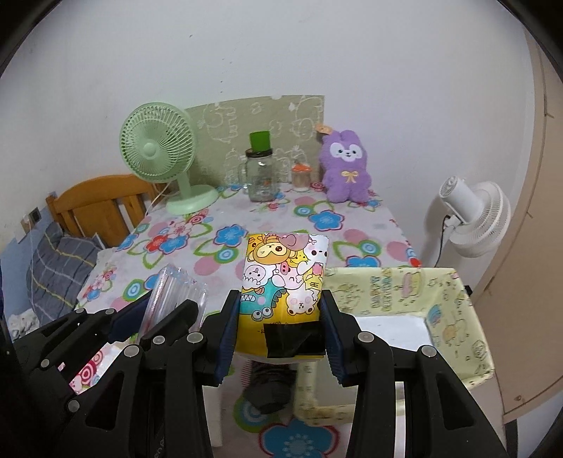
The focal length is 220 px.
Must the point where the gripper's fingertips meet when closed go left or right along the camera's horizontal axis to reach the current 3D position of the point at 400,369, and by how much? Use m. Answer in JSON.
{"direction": "right", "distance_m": 0.044}

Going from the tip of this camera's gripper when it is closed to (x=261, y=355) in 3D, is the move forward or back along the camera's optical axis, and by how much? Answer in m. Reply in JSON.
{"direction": "back", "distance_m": 0.031}

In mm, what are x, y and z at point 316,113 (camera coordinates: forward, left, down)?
(561, -110, -381)

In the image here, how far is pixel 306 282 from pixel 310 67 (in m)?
0.636

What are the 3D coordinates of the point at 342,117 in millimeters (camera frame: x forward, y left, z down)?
(559, -188, -375)

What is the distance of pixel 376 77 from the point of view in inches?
18.18

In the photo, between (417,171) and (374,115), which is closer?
(374,115)

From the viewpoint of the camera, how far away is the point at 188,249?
0.443 metres

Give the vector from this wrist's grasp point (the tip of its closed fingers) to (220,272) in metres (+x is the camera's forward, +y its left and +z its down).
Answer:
(0.255, 0.110, 0.020)

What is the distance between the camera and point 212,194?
24.38 inches

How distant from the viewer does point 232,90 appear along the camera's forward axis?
0.523 metres

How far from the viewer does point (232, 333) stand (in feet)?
0.304

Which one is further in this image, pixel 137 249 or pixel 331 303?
pixel 137 249

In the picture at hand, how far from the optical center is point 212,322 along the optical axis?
9.0cm

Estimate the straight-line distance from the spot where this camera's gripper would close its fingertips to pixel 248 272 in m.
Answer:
0.028

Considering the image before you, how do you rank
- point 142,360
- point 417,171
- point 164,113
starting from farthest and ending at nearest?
point 417,171 > point 164,113 > point 142,360

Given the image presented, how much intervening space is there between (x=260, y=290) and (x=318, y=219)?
1.356ft

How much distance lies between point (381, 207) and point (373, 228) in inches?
4.56

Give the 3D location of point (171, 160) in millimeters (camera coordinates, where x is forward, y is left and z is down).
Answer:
(448, 259, -193)

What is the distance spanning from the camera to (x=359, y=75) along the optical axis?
46.8 cm

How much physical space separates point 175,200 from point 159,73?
451 mm

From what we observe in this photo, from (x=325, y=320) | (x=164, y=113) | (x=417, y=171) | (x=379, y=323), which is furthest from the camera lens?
(x=417, y=171)

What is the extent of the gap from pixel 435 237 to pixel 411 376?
0.979 m

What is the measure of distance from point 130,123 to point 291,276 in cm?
54.3

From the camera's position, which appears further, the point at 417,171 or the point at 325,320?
the point at 417,171

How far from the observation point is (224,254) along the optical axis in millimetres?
423

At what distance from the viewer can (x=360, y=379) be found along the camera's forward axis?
0.209 feet
